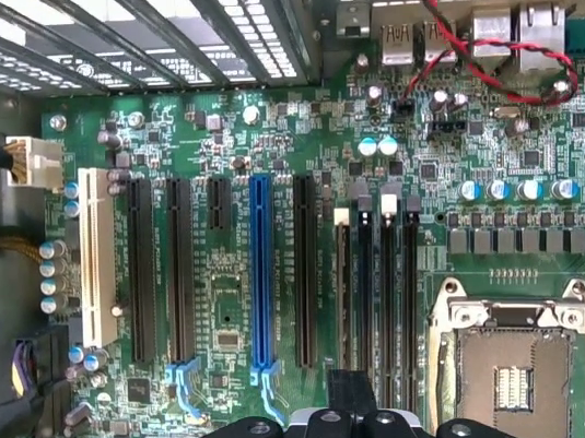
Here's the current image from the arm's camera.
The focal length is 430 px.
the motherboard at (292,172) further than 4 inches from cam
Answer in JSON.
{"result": true}
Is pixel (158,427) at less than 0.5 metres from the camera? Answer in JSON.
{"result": true}
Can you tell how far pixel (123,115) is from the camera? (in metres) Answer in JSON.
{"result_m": 0.220}
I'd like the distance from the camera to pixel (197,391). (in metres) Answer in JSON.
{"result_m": 0.218}
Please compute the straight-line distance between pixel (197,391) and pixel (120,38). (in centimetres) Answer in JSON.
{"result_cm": 16.4}
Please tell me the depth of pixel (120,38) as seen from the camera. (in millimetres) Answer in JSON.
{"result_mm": 152}
